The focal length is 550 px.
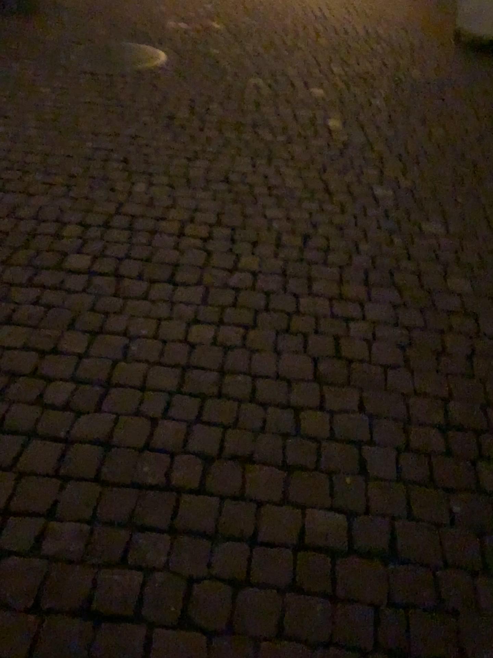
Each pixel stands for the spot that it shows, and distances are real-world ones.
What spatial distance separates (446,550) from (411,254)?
1285 millimetres

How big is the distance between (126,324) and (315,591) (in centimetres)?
103

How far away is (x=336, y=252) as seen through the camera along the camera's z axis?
2.21 m

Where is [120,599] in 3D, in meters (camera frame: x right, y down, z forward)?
(-0.27, 0.60, 1.20)

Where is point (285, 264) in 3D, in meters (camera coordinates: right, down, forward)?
(0.15, -0.22, 2.12)

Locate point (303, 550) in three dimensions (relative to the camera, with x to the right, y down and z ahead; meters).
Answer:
(0.14, 0.54, 1.29)

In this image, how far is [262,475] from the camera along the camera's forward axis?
1443 millimetres

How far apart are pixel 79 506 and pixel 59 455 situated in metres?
0.17

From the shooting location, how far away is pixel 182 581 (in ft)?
4.06

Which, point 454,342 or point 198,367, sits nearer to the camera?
point 198,367

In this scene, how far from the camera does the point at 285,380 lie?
5.59ft

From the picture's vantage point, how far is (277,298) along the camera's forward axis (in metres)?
1.96

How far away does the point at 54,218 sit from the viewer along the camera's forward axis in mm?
2348

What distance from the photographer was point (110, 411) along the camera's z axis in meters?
1.58

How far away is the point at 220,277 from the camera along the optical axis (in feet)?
6.72

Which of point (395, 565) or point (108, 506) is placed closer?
point (395, 565)

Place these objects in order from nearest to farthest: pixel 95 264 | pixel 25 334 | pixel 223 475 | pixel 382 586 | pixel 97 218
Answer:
pixel 382 586
pixel 223 475
pixel 25 334
pixel 95 264
pixel 97 218

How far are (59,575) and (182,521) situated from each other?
0.97 ft

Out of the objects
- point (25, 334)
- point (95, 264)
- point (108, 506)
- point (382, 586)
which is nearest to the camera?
point (382, 586)

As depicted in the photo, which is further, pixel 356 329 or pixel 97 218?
pixel 97 218

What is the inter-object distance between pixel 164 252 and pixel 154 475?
1.00 metres

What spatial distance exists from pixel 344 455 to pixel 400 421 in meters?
0.22

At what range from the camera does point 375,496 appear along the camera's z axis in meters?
1.42
